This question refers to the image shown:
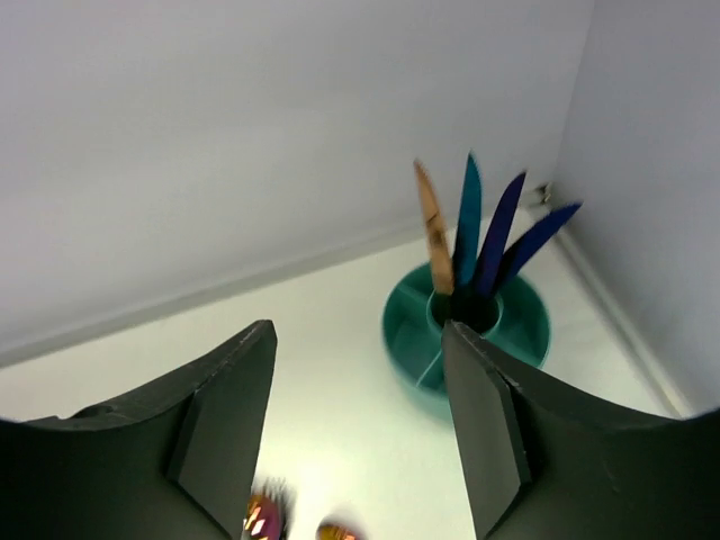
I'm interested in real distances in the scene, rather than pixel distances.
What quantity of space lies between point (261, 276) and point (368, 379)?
207mm

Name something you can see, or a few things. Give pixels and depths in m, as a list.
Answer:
- copper handle [431, 225]: 0.345 m
- caddy [520, 324]: 0.422 m
- teal handle [467, 214]: 0.350 m

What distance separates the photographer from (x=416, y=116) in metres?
0.469

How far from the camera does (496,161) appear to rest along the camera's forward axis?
1.801ft

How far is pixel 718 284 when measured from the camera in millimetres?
370

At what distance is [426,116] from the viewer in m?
0.472

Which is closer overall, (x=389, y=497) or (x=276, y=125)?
(x=389, y=497)

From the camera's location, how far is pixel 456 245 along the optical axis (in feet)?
1.206

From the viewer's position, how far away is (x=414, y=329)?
1.400ft

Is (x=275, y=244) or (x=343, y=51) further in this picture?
(x=275, y=244)

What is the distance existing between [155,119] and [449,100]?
0.949ft

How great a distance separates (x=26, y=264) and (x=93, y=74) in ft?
0.850

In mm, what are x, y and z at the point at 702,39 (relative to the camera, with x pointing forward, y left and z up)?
(320, -252, 166)

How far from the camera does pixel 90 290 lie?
55.1cm

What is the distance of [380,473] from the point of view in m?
0.421

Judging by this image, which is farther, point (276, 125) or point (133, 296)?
point (133, 296)

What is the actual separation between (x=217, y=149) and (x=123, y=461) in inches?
16.68

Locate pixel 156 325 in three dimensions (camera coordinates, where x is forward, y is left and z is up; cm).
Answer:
(56.7, 25.6, -7.4)
